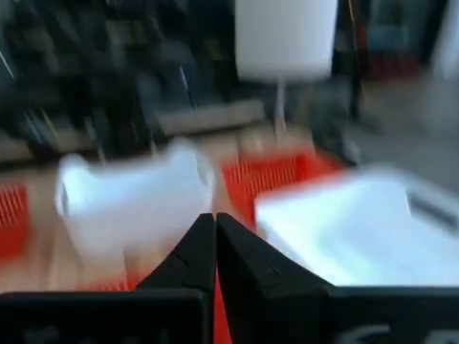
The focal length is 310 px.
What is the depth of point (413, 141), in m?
2.585
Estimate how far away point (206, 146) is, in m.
0.663
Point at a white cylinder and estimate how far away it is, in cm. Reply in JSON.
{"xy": [284, 28], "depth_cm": 45.4}
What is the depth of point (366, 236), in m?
0.354
